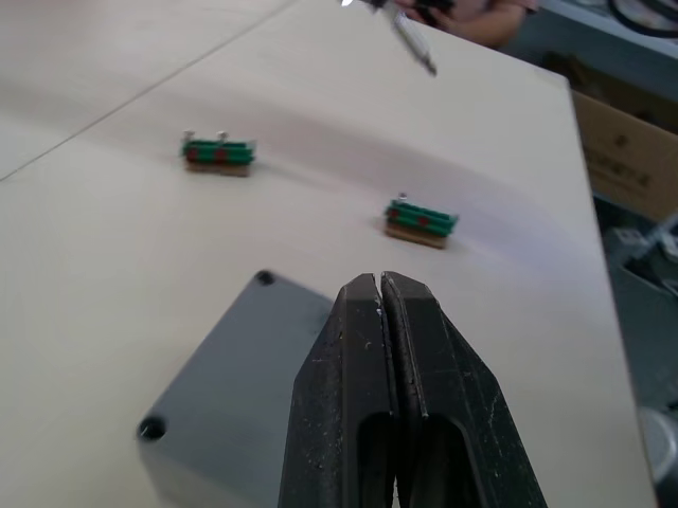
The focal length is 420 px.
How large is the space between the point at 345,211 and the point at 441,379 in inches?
9.29

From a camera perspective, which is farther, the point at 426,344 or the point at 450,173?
the point at 450,173

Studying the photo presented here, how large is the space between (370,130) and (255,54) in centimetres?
15.7

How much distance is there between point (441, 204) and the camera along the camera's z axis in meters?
0.322

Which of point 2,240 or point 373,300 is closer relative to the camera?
point 373,300

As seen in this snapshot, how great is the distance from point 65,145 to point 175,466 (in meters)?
0.244

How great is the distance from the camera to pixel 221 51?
1.350ft

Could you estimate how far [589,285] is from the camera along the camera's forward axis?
0.306 meters

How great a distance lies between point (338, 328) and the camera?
0.074 metres

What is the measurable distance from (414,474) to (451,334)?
0.022m

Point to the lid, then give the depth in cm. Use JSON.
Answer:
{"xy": [238, 372], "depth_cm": 13.9}

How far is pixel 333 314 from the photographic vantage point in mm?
79

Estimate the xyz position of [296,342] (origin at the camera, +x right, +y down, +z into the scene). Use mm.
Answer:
(-16, 33, 153)

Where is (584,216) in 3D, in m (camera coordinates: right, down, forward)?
(0.216, -0.032, 0.366)

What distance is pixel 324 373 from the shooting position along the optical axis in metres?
0.068

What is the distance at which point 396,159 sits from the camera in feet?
1.141

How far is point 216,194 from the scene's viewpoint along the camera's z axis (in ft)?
0.899

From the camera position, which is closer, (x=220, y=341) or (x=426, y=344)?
(x=426, y=344)
